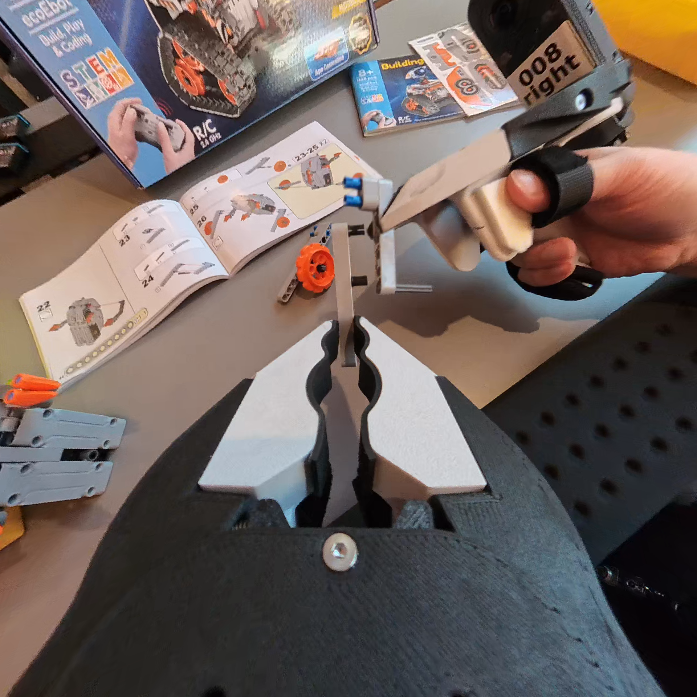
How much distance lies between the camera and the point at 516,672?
0.126 feet

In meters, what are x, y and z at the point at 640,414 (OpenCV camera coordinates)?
(0.184, 0.041, 0.184)

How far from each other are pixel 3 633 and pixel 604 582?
0.398 m

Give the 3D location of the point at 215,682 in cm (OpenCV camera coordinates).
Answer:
(-1.7, 4.3, 3.8)

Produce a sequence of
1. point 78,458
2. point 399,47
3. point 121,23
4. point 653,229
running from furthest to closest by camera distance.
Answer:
1. point 399,47
2. point 121,23
3. point 78,458
4. point 653,229

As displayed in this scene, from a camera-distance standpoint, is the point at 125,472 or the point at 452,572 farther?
the point at 125,472

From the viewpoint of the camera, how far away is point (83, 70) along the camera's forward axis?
9.59 inches

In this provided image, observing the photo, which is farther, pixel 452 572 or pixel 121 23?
pixel 121 23

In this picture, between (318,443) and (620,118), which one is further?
(620,118)

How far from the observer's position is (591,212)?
16.0 cm

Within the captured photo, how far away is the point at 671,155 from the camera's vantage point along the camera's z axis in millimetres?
140

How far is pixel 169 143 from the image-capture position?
29.5cm

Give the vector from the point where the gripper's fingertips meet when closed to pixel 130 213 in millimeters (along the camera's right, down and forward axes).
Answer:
(-220, -123, 143)

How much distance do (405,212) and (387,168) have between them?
0.705 ft

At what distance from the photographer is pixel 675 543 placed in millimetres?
184

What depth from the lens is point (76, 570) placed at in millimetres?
206

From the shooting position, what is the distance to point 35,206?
0.345 metres

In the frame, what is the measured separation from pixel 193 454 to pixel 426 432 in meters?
0.059

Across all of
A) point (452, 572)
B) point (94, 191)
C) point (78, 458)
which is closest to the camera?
point (452, 572)

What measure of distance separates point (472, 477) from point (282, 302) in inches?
8.97

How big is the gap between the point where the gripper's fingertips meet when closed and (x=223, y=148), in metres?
0.328

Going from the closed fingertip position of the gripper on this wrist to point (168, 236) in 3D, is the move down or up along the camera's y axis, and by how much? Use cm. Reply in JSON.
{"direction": "up", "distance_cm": 9.4}

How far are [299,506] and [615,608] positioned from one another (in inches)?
8.33

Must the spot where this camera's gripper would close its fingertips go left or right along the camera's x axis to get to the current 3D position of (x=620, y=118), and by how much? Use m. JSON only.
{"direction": "right", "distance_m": 0.168}

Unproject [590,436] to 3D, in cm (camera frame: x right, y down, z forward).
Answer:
(15.1, 5.5, 18.3)

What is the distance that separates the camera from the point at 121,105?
264 mm

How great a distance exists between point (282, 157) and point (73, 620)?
38.2cm
